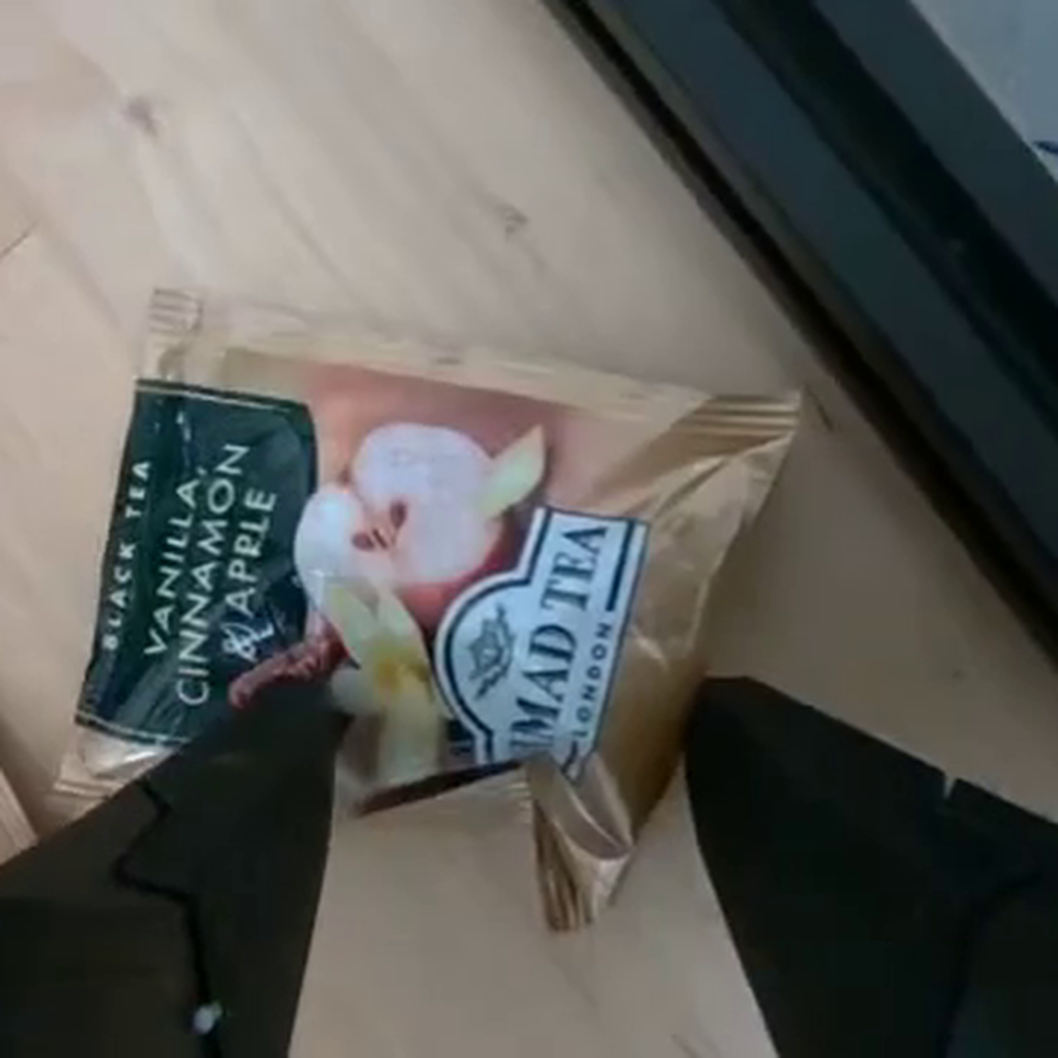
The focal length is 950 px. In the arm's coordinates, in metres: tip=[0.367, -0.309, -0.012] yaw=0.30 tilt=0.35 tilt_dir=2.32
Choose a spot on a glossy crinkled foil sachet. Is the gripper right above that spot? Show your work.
Glossy crinkled foil sachet: at (415, 601)
Spot straight below the gripper: (512, 694)
Error right in the picture ~ -0.009 m
Error up in the picture ~ 0.012 m
Picture right, in the arm's axes = (cos(yaw), sin(yaw)) = (cos(0.30), sin(0.30)) = (0.955, 0.296)
Picture up, in the arm's axes = (-sin(yaw), cos(yaw)) = (-0.296, 0.955)
Move = error right * picture right + error up * picture up = -0.009 * (0.955, 0.296) + 0.012 * (-0.296, 0.955) = (-0.012, 0.009) m
New position = tip + move = (0.367, -0.309) + (-0.012, 0.009) = (0.355, -0.300) m
Length of the move = sqrt((-0.012)**2 + 0.009**2) = 0.015 m
Lined up (within 0.02 m)? 0.015 < 0.02, so yes
